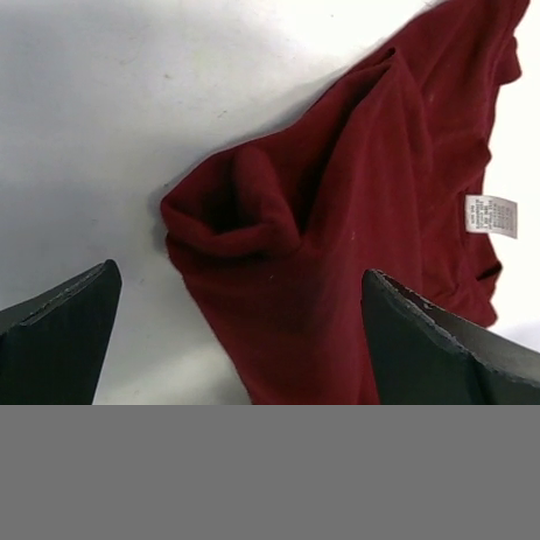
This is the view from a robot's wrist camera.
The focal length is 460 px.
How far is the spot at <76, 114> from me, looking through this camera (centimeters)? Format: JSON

{"answer_cm": 14}

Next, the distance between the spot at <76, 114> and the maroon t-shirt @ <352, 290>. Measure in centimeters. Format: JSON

{"answer_cm": 12}

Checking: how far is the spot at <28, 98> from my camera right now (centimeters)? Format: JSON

{"answer_cm": 13}

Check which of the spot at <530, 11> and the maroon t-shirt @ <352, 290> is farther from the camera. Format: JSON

{"answer": "spot at <530, 11>"}

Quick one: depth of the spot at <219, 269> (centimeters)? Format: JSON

{"answer_cm": 15}

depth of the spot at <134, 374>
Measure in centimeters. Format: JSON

{"answer_cm": 19}

